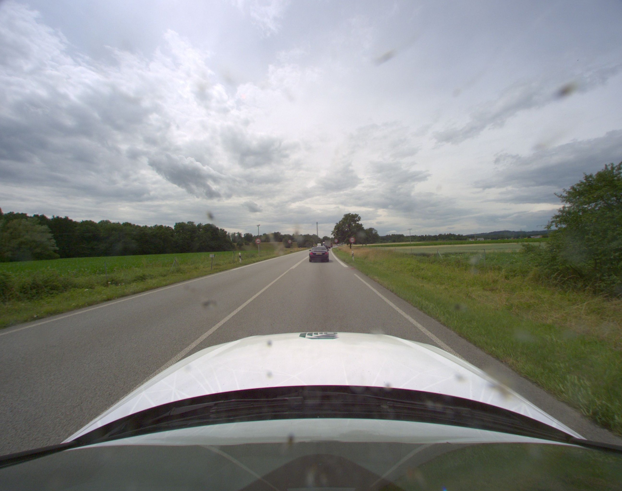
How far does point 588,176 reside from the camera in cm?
742

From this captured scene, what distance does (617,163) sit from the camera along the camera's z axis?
717 cm

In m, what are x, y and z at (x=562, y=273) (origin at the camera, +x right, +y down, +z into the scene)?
(9.06, 1.08, 8.52)

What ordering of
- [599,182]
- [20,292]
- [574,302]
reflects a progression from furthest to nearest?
[20,292]
[599,182]
[574,302]

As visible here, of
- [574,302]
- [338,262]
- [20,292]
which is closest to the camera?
[574,302]

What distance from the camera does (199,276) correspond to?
1218cm

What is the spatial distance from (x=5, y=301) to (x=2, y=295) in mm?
227

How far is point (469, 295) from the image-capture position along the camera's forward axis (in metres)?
7.61

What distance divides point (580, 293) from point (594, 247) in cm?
137

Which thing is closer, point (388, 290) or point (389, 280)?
point (388, 290)

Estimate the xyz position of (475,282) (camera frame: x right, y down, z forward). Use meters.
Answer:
(6.72, 1.58, 9.76)

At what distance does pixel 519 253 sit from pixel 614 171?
3.63 metres

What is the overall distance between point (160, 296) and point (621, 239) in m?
13.0

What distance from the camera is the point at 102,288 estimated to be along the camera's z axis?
10.5 m

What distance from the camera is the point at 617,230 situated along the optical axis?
6.10 meters

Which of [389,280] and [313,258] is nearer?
[389,280]

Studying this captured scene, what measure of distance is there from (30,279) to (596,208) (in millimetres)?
20615

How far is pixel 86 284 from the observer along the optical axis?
11199 mm

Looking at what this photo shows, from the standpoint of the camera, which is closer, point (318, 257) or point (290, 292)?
point (290, 292)

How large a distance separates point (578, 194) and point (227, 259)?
32.1 metres

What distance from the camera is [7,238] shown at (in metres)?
76.3

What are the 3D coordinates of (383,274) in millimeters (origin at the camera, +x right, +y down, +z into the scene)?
(3141, 1400, 10710)

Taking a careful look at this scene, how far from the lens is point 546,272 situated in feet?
29.6
